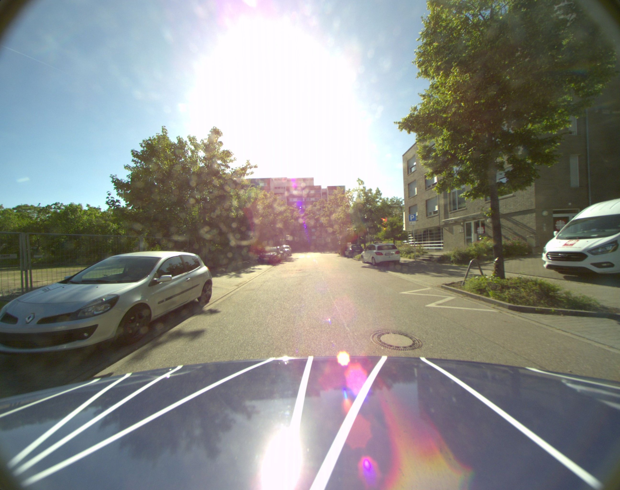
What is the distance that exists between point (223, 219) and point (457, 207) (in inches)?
770

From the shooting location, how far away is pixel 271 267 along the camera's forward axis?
16807 millimetres

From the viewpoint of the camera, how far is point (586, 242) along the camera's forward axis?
6856 millimetres

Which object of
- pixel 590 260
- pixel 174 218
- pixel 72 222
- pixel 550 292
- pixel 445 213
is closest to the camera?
pixel 550 292

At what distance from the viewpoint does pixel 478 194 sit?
7681 mm

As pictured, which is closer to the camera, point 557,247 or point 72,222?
point 557,247

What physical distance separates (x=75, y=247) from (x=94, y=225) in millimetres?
3682

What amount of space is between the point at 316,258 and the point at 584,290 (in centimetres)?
1850

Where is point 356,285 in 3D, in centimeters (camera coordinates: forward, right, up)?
(887, 183, -153)

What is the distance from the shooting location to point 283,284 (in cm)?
955

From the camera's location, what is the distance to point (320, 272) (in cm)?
1277

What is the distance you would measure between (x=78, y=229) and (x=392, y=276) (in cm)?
4120

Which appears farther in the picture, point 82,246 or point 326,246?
point 326,246

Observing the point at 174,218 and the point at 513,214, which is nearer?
the point at 174,218

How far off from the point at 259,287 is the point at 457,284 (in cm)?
751

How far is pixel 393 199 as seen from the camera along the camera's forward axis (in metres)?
65.6

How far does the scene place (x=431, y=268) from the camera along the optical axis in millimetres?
12273

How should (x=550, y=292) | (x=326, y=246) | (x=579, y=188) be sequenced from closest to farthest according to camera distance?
(x=550, y=292), (x=579, y=188), (x=326, y=246)

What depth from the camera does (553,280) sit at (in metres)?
7.78

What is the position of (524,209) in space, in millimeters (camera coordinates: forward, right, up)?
(12545, 12267, 2187)

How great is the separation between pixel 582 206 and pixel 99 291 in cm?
2050

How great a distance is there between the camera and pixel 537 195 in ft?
39.1

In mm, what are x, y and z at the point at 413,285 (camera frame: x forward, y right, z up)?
(8685, 4093, -1495)
